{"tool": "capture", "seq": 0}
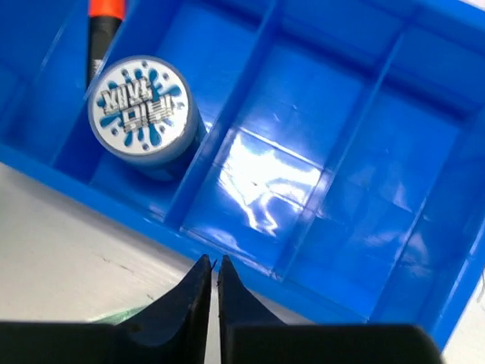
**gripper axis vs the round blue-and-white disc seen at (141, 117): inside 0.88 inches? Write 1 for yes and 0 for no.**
0

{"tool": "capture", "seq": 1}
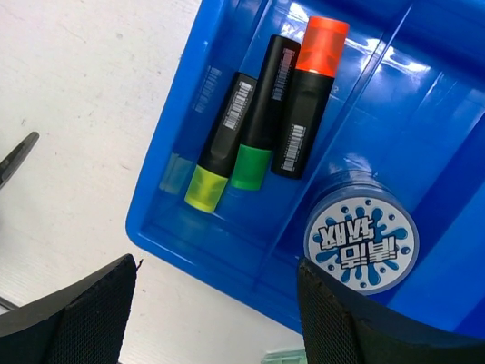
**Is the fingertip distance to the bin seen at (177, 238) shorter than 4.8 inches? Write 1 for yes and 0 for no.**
1

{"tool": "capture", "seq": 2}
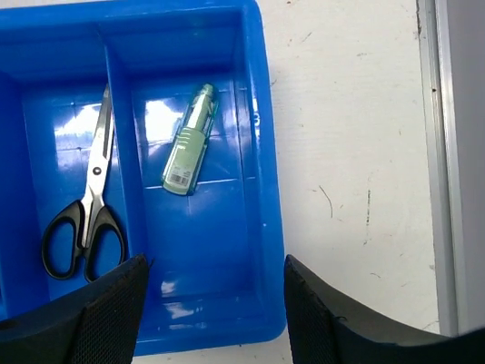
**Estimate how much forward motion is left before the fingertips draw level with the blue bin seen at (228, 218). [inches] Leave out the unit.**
3.9

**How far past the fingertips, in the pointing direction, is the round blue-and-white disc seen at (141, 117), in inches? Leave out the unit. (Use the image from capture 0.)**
3.9

